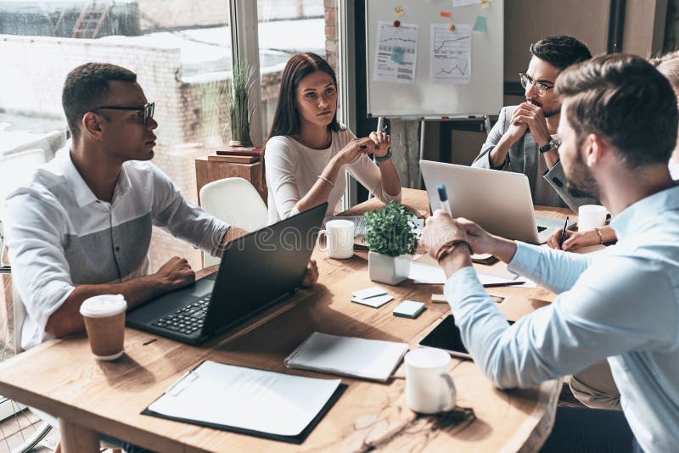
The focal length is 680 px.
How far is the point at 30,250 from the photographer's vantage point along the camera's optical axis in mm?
1545

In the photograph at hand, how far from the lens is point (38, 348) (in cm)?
141

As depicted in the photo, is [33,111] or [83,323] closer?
[83,323]

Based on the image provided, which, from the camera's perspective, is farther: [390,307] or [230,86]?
[230,86]

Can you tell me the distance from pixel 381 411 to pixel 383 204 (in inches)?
59.2

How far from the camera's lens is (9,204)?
63.9 inches

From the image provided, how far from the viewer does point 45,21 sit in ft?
8.39

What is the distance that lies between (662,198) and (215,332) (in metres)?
0.92

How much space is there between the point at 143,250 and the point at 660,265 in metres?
1.40

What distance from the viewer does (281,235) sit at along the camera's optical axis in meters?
1.47

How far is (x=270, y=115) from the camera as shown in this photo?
12.1 ft

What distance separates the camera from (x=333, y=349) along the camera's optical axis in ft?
4.55

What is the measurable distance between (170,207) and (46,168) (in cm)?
41

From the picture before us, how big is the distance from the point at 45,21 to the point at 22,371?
66.6 inches

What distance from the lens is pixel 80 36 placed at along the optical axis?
2707 millimetres

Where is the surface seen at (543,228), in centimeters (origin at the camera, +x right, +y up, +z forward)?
(67, -1, 222)

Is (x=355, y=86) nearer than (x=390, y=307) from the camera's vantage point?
No

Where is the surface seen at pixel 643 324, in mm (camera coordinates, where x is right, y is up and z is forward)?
(481, -155, 1071)

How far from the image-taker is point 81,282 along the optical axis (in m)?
1.77

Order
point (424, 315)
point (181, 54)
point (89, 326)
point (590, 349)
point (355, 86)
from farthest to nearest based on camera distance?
point (355, 86), point (181, 54), point (424, 315), point (89, 326), point (590, 349)

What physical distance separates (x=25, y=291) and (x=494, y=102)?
2902 mm

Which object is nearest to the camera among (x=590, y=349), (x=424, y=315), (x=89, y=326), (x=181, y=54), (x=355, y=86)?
(x=590, y=349)

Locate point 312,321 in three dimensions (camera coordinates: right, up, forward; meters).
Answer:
(-0.06, -0.21, 1.54)
